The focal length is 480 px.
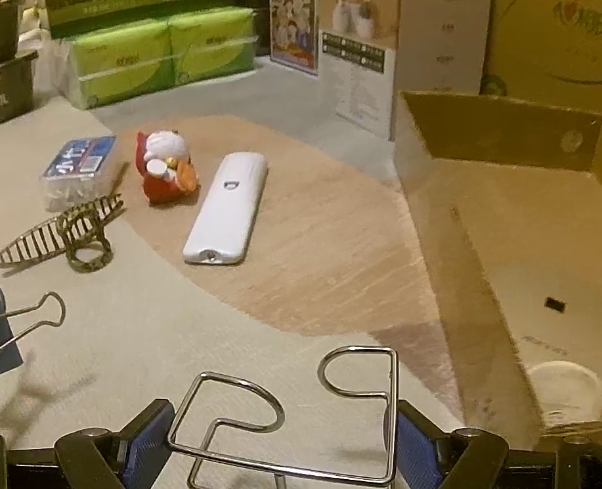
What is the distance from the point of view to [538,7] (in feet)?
1.348

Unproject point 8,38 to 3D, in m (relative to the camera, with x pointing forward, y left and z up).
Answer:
(0.540, 0.389, 0.291)

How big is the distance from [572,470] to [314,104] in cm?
53.1

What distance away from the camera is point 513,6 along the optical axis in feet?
1.426

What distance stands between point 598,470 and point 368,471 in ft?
0.432

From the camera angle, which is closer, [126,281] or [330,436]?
[330,436]

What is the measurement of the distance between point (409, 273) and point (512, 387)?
0.145 m

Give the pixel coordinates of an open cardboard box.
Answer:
(466,230)

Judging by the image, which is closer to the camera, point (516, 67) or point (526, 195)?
point (526, 195)

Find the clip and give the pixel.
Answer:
(4, 329)

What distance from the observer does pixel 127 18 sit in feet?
1.961

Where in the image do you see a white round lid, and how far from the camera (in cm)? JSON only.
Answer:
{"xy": [564, 385], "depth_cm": 17.1}

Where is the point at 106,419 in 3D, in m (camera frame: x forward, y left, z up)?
(0.204, 0.090, -0.080)

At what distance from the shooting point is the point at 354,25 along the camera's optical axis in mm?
457

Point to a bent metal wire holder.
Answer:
(281,470)

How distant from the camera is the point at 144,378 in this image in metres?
0.227

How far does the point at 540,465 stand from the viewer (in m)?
0.079

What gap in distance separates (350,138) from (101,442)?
1.386ft

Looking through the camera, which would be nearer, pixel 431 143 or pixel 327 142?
pixel 431 143

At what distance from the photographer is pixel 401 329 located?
0.259 m

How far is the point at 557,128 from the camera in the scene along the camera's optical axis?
40.8 centimetres
